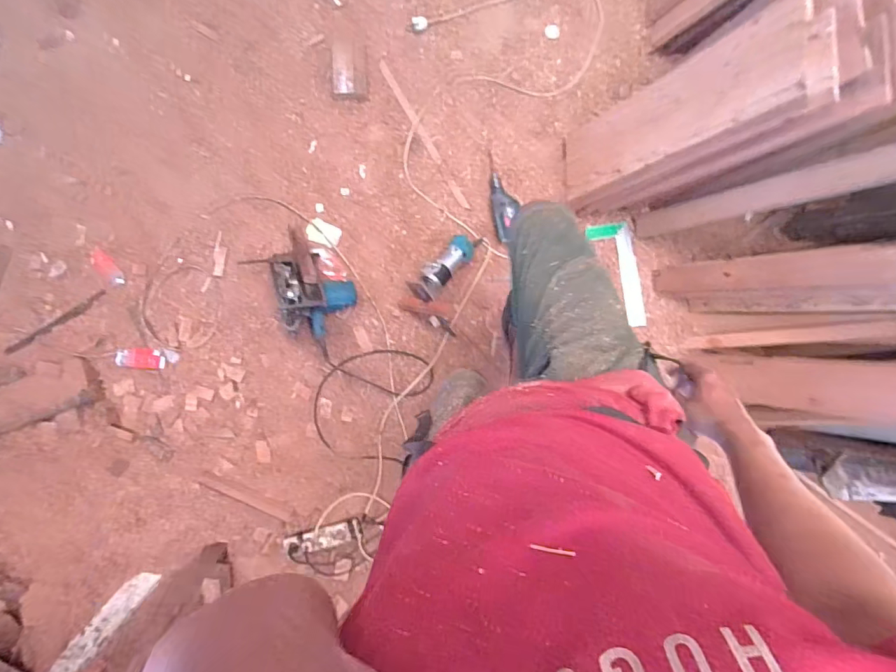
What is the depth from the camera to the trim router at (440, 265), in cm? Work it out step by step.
Edge pixels: (471, 239), (416, 298)
Actual size across the view ≈ 23.9 cm
Size in the image = √((471 − 416)² + (298 − 239)²) = 81 px
Focal length ≈ 460 px
Depth = focal length × actual size / size in the image = 460 × 23.9 / 81 = 135.7 cm
